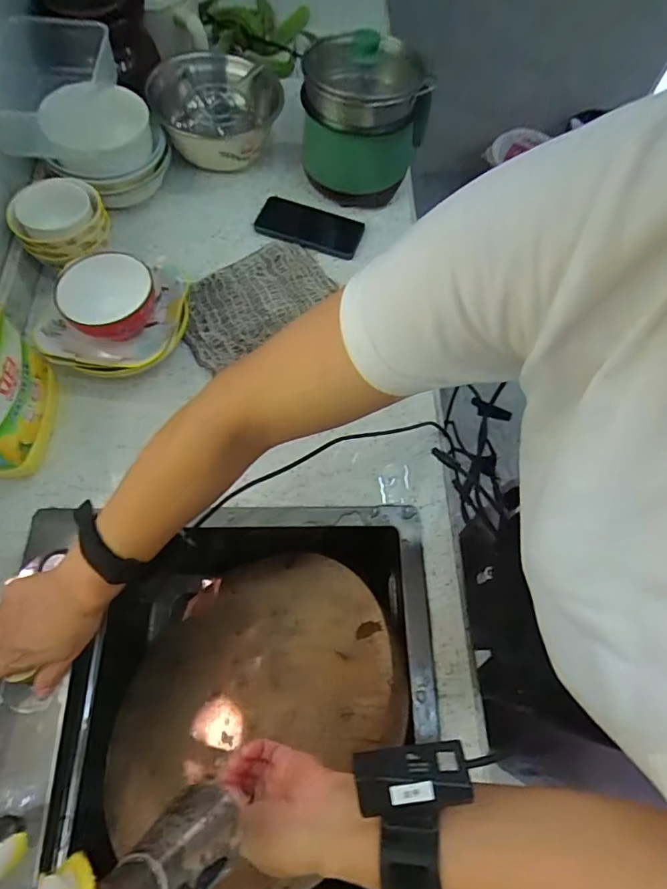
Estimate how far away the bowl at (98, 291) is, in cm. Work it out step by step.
Edges: (53, 296), (155, 296)
Real span ≈ 12.8 cm
Span in the image = 155 − 53 = 102 px
Focal length ≈ 510 px
Distance = focal length × real span ÷ span in the image = 510 × 12.8 ÷ 102 = 64.0 cm
